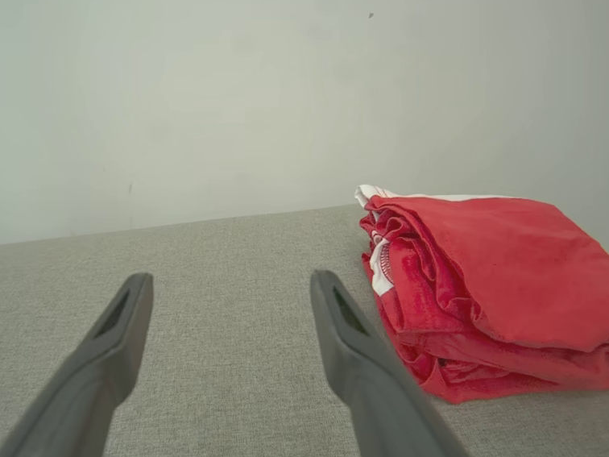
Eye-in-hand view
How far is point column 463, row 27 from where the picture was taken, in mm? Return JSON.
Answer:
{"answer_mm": 619}
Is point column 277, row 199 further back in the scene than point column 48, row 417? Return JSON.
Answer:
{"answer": true}
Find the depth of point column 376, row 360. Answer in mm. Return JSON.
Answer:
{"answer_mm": 82}
